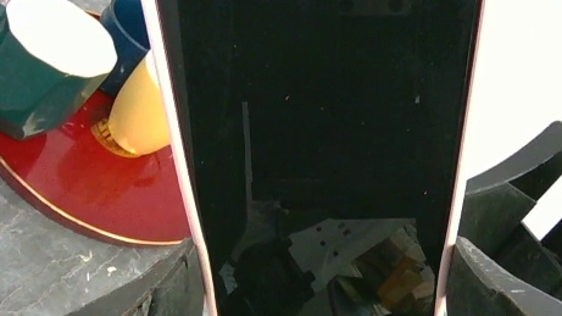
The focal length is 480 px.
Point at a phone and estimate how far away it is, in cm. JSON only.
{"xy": [313, 38], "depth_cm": 10.8}
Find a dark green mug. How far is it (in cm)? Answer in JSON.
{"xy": [51, 54], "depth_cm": 36.4}
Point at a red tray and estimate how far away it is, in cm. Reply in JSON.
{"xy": [118, 198], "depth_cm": 47.9}
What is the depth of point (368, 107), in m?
0.12
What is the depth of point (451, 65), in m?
0.11
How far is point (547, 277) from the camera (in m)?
0.21
